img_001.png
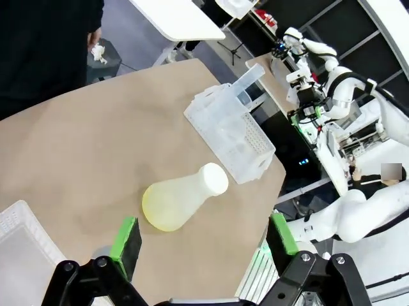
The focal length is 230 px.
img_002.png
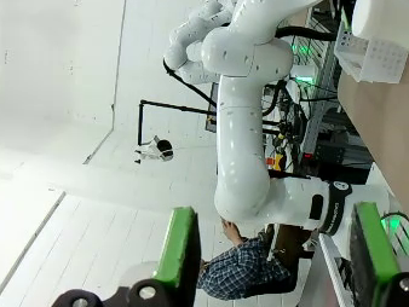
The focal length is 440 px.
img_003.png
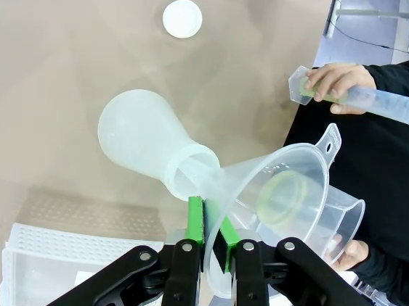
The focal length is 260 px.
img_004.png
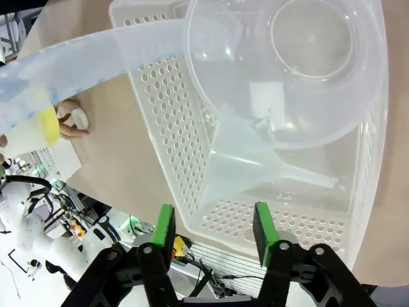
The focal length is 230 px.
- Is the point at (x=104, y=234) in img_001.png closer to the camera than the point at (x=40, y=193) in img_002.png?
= Yes
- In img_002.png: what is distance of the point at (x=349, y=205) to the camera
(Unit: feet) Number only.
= 3.0
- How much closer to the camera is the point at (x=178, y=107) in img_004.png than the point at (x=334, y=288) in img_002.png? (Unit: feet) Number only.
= 2.6
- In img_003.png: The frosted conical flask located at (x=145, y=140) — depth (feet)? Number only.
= 0.8
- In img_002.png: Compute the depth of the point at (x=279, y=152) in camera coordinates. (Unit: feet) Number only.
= 7.4
